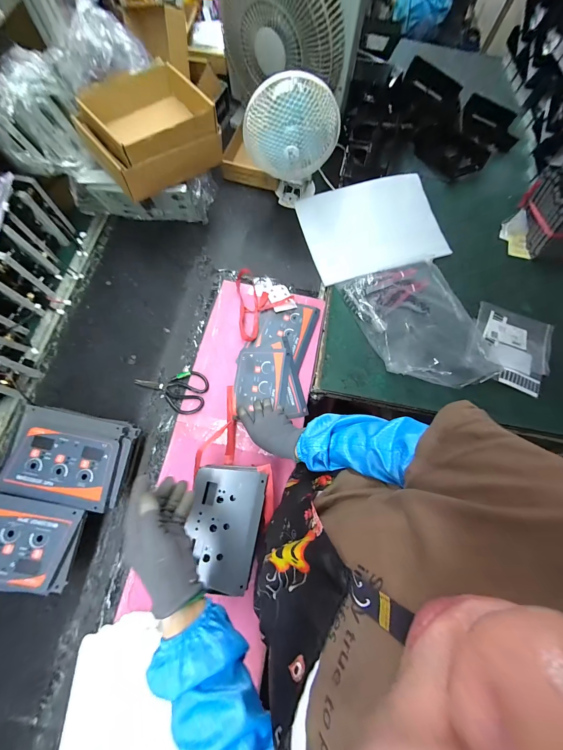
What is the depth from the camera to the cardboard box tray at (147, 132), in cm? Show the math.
Opposite edges: (92, 155), (212, 101)
Real size across the line of sight ≈ 29.1 cm
Size in pixels = sqrt((212 - 92)^2 + (155 - 101)^2) = 132 px
Focal length ≈ 280 px
Depth = focal length * real size / size in pixels = 280 * 29.1 / 132 = 61.7 cm
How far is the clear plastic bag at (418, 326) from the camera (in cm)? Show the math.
Opposite edges: (384, 270), (460, 388)
Real size across the line of sight ≈ 35.7 cm
Size in pixels = sqrt((460 - 384)^2 + (388 - 270)^2) = 140 px
Depth = focal length * real size / size in pixels = 280 * 35.7 / 140 = 71.4 cm
